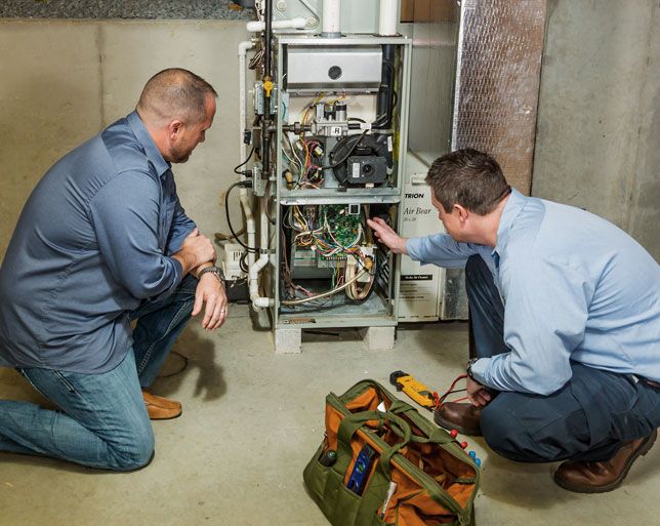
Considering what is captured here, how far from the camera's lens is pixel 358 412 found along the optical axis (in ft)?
7.98

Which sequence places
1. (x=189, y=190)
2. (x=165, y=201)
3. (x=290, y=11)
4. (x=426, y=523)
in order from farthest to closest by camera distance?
(x=189, y=190), (x=290, y=11), (x=165, y=201), (x=426, y=523)

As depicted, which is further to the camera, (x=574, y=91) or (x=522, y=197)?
(x=574, y=91)

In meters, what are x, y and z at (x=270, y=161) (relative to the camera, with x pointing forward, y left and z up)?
(3.29, 0.23, 0.40)

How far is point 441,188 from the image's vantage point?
2.41 meters

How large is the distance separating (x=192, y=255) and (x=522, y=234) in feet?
3.54

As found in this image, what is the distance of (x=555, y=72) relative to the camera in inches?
142

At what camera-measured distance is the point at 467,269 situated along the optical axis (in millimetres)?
2834

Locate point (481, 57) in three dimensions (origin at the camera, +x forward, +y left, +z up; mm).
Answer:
(3266, -587, 796)

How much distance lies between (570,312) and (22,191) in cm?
257

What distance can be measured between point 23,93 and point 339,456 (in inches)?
88.7

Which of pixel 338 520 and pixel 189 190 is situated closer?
pixel 338 520

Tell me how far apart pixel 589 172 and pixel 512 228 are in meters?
1.60

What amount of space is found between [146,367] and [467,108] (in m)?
1.58

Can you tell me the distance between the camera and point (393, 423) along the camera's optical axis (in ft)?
7.60

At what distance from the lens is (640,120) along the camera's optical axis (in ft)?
12.1

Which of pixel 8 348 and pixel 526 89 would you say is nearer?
pixel 8 348

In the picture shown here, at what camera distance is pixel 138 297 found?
254cm

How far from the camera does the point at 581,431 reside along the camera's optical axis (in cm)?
232

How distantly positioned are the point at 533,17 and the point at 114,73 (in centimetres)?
176

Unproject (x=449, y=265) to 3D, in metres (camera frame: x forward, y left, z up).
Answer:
(3.07, -0.44, -0.01)

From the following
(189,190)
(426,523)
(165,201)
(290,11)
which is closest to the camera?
(426,523)

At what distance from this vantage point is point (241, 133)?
12.0 feet
